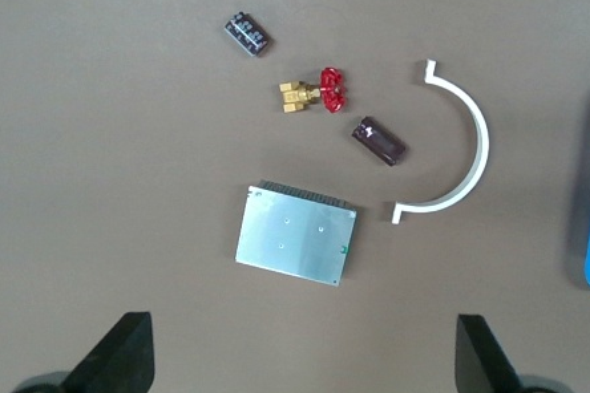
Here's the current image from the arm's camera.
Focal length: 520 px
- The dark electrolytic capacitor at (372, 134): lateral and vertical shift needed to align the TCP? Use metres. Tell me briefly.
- 0.052 m to the right and 0.039 m up.
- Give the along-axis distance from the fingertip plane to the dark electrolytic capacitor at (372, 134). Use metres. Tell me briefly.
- 0.440 m along the approach axis.
